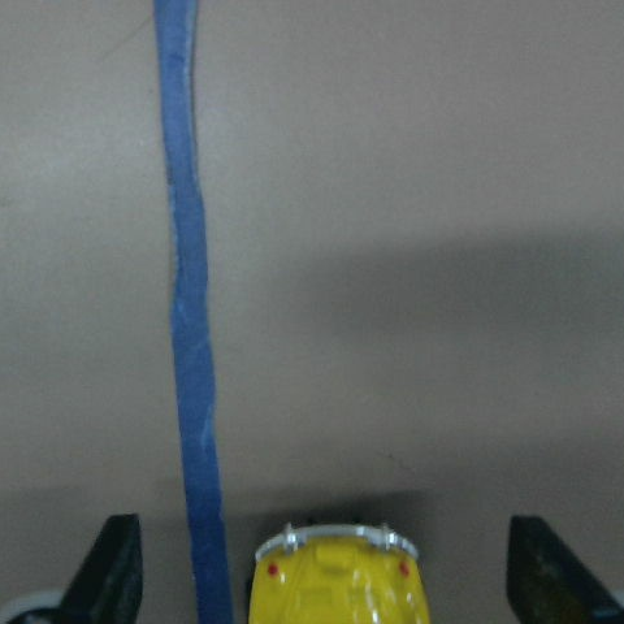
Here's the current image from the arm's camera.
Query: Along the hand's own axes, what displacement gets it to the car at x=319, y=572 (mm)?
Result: Left: 1 millimeter, then down: 6 millimeters, then back: 10 millimeters.
